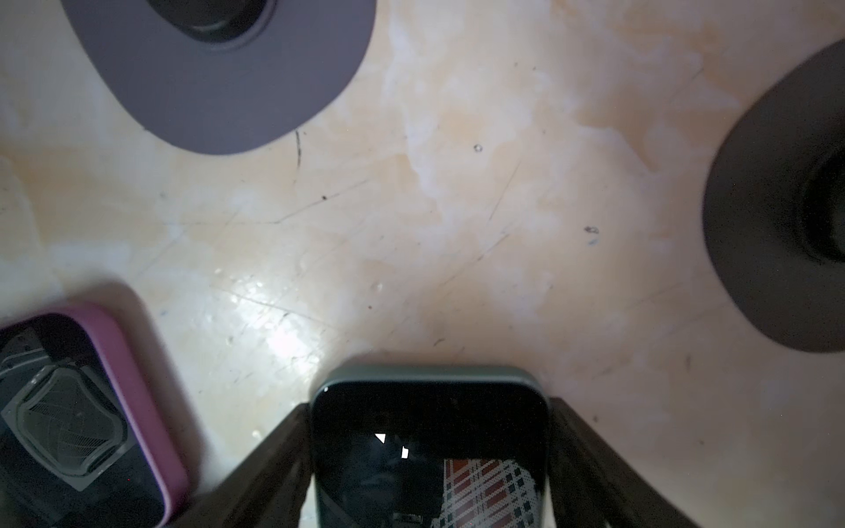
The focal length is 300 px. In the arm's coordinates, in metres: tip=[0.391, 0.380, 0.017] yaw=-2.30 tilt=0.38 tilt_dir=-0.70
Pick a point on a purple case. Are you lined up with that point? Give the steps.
Purple case: pixel (137, 388)
Where the gripper would land: (424, 425)
Offset right in the picture ≈ -0.089 m
Offset up in the picture ≈ 0.013 m
Picture right, in the arm's axes = (cos(yaw), sin(yaw)) = (cos(-2.30), sin(-2.30)) = (-0.666, -0.746)
Picture up, in the arm's axes = (-sin(yaw), cos(yaw)) = (0.746, -0.666)
Move = offset right × picture right + offset up × picture up = -0.089 × (-0.666, -0.746) + 0.013 × (0.746, -0.666) = (0.069, 0.058) m
Target = tip + move = (0.391, 0.380) + (0.069, 0.058) = (0.460, 0.438) m
Length of the move = √(0.069² + 0.058²) = 0.090 m
Lined up (within 0.02 m)? 0.090 ≥ 0.02, so no
